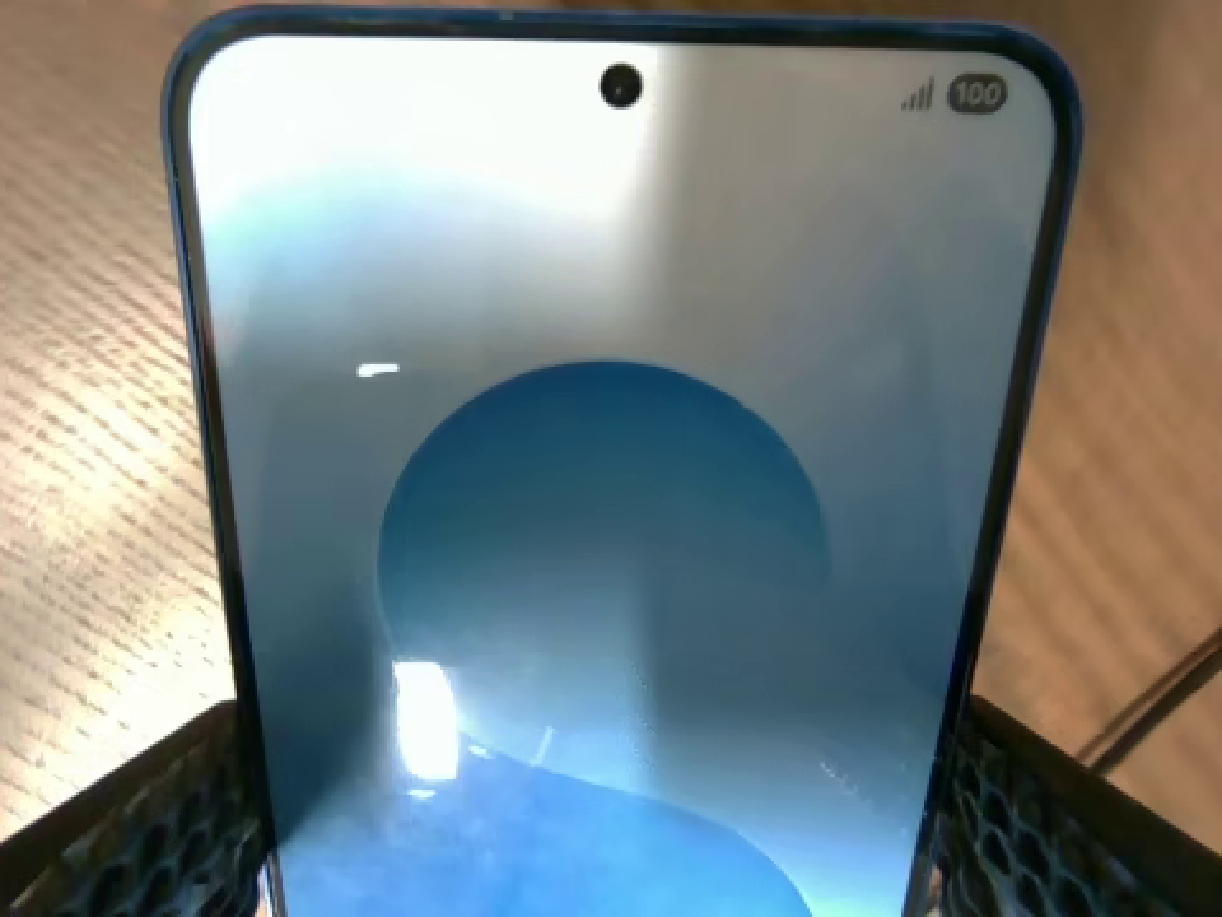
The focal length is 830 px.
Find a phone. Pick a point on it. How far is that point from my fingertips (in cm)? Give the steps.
Where the fingertips would meet: pixel (574, 752), depth ~ 9.5 cm
Phone: pixel (617, 263), depth ~ 7.2 cm
Ahead = object depth - fingertip depth = 7.2 - 9.5 = -2.3 cm
Right of the fingertips ~ 0.4 cm
Down from the fingertips ~ -5.1 cm
Distance = sqrt(ahead**2 + right**2 + down**2) = sqrt((-2.3)**2 + 0.4**2 + (-5.1)**2) = 5.6 cm
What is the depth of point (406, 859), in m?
0.093
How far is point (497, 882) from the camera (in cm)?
9.4
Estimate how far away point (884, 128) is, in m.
0.068
